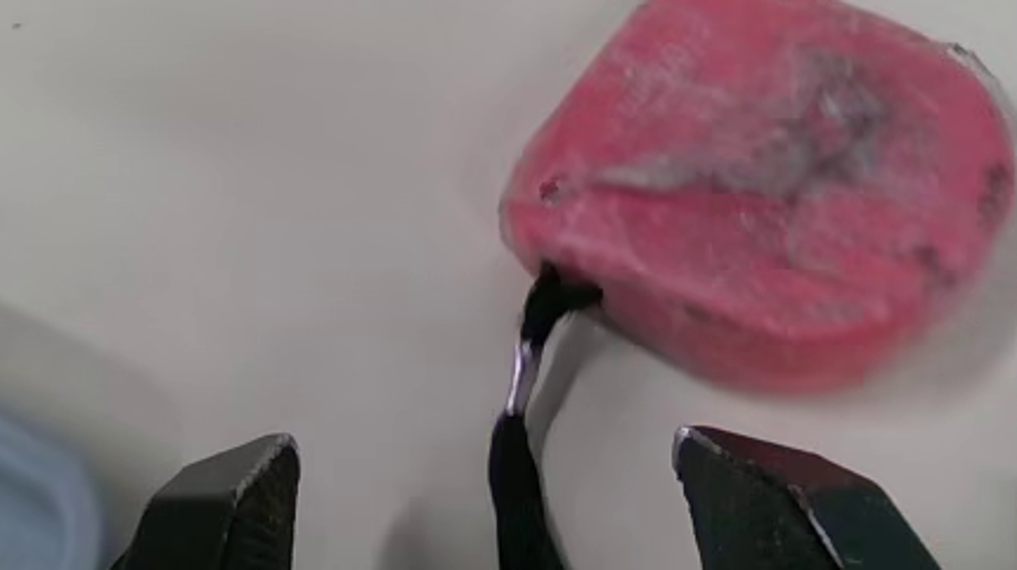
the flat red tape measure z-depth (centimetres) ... 12
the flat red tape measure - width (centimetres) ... 6
